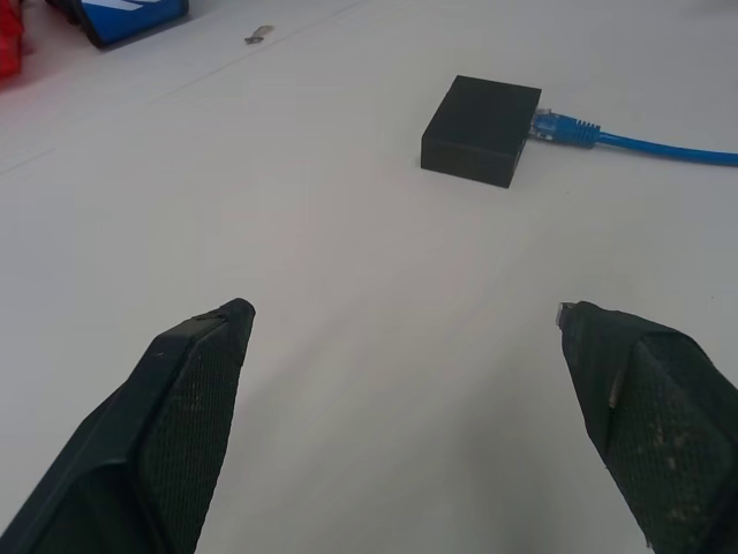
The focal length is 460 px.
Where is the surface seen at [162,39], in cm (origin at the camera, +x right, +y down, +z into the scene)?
(-15.3, -17.7, 33.2)

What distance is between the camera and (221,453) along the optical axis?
82mm

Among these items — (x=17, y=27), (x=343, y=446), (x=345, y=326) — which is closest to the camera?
(x=343, y=446)

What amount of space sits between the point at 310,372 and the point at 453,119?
0.139 meters

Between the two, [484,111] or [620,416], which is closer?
[620,416]

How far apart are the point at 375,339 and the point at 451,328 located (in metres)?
0.027

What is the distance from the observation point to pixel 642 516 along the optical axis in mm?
71

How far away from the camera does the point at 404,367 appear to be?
151 mm

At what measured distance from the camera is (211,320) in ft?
0.286

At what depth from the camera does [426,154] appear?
0.710 feet

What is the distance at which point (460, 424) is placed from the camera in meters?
0.129

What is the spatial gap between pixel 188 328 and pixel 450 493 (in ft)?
0.255

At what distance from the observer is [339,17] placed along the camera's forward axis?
1.068ft

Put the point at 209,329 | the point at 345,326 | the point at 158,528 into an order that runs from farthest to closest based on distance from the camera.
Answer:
the point at 345,326
the point at 209,329
the point at 158,528

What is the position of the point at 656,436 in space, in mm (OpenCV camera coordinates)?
(43, 23, 67)

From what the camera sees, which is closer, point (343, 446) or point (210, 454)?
point (210, 454)

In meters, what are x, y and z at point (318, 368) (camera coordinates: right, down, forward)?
(-0.017, 0.030, 0.150)

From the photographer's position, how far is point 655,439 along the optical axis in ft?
0.220

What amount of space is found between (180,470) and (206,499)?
1.3cm

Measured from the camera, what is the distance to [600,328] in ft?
0.273

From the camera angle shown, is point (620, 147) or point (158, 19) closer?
point (620, 147)

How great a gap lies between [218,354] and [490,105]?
0.620 ft

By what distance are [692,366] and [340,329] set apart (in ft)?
0.375
